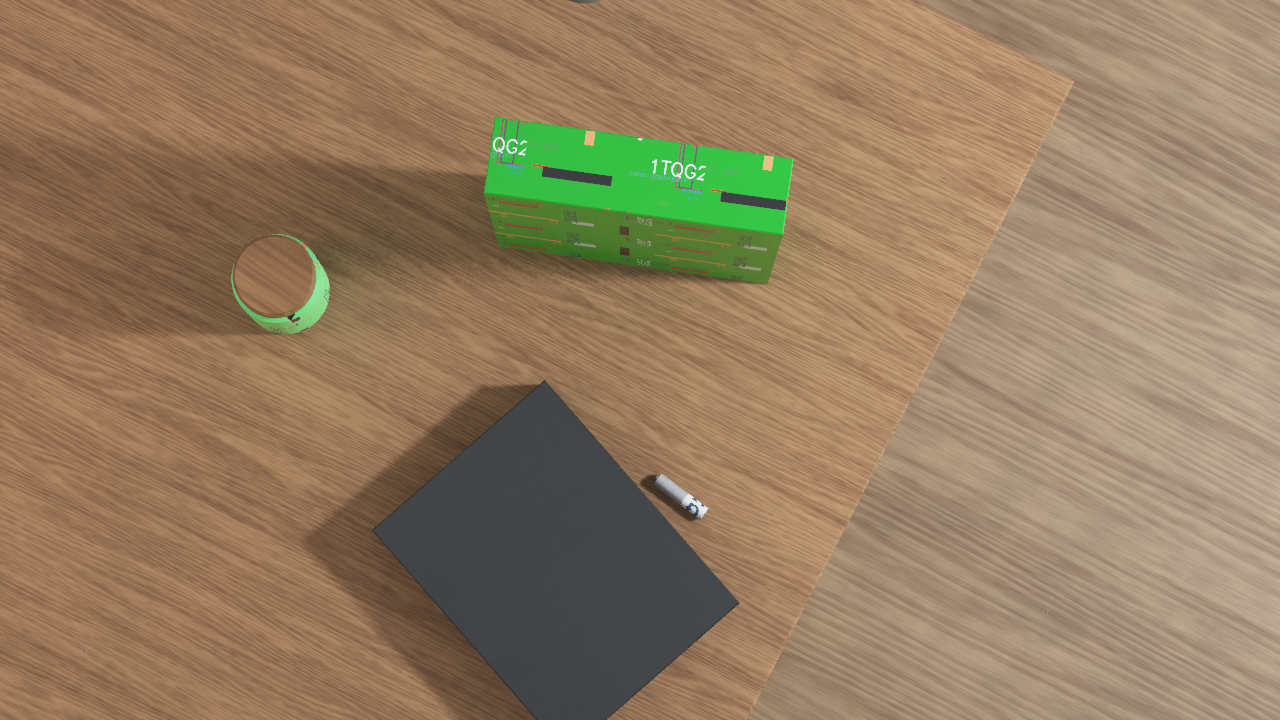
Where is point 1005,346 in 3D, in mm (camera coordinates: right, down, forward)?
(342, -13, 3608)

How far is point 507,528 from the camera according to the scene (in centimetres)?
282.7

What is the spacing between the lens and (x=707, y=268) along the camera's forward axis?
2.835m

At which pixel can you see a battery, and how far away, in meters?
(680,496), 2.857 meters

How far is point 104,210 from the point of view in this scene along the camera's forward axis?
113.61 inches

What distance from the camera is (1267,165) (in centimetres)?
362.4

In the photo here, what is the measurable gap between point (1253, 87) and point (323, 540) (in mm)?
1184

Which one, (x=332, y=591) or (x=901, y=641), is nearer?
(x=332, y=591)

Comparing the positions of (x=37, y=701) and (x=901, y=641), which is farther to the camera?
(x=901, y=641)

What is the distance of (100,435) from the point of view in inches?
113.01

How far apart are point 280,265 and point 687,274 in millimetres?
314

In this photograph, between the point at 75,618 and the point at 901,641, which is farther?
the point at 901,641

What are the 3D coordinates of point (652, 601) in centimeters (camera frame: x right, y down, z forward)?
(0.9, 17.7, 282.2)

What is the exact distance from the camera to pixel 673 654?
2819 millimetres

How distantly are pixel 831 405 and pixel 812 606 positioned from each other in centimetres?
73.9

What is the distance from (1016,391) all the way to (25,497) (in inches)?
43.20

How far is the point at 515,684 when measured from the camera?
9.241ft

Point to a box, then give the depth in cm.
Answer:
[555,564], 282.5 cm

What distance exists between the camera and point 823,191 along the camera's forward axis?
9.476 ft
